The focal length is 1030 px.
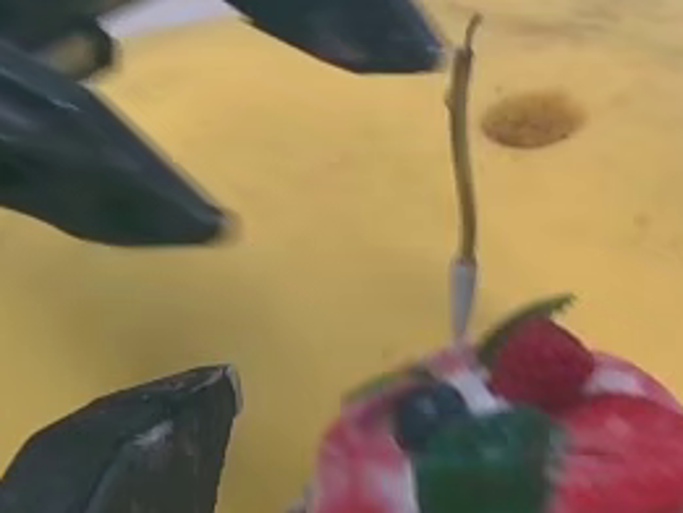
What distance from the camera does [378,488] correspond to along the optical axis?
0.573 feet

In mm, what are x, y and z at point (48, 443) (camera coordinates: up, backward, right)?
(-14, -82, -22)

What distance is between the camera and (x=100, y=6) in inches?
8.82

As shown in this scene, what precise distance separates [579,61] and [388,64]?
204 mm

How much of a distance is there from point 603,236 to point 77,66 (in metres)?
0.173

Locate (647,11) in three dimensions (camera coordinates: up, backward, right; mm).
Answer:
(106, -430, 132)

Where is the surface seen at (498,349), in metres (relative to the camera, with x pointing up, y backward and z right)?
(-0.016, -0.177, 0.028)

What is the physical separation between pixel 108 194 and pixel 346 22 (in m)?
0.080

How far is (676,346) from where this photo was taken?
279 millimetres

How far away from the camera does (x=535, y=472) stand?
0.520ft

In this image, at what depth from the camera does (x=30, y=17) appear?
0.208 meters

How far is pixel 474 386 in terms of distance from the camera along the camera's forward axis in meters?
0.177

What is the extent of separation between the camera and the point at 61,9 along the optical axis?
0.214 metres

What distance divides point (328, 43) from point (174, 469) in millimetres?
158

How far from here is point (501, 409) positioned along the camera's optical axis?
0.166m

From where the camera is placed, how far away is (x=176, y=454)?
0.286 ft

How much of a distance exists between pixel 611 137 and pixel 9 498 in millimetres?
316
